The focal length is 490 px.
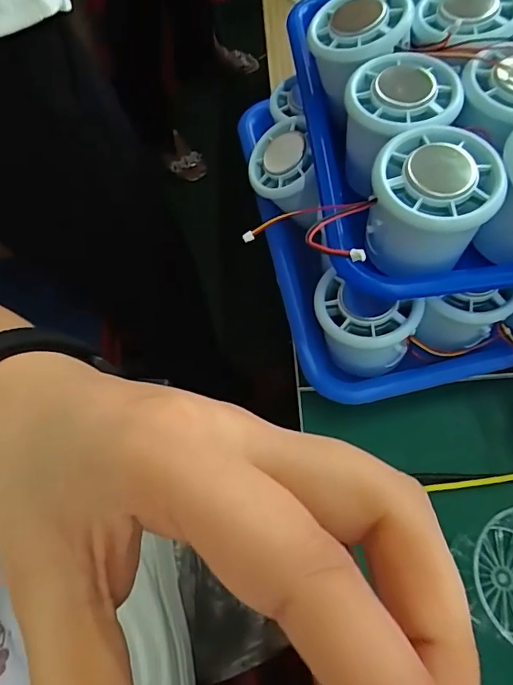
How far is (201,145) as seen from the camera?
1.39 m

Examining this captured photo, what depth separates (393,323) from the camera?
0.850ft

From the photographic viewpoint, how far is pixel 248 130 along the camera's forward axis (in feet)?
1.23

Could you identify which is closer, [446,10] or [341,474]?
[341,474]

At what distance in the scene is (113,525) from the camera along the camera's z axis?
0.10 metres

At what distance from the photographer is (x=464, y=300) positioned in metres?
0.26

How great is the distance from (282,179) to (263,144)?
33 millimetres

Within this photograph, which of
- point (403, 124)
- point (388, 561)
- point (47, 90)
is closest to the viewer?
point (388, 561)

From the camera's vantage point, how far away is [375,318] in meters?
0.26

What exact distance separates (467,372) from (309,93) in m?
0.20

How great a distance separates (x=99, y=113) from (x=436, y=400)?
36.1 centimetres

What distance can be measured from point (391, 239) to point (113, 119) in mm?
324

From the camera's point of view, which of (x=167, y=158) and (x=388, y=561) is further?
(x=167, y=158)

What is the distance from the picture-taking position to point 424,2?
0.904ft

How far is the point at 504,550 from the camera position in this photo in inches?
10.18

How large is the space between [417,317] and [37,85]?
1.086 ft

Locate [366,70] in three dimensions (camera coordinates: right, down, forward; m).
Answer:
(0.058, -0.143, 0.251)

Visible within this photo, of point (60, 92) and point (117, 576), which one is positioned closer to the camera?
point (117, 576)

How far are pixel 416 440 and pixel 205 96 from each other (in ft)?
4.51

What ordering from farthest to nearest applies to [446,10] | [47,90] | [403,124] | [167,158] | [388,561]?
1. [167,158]
2. [47,90]
3. [446,10]
4. [403,124]
5. [388,561]

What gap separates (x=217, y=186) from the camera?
1.43 metres

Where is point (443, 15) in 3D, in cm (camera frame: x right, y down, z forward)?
(10.3, -18.0, 26.2)

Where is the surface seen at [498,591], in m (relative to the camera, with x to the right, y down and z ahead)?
(0.123, 0.125, 0.251)
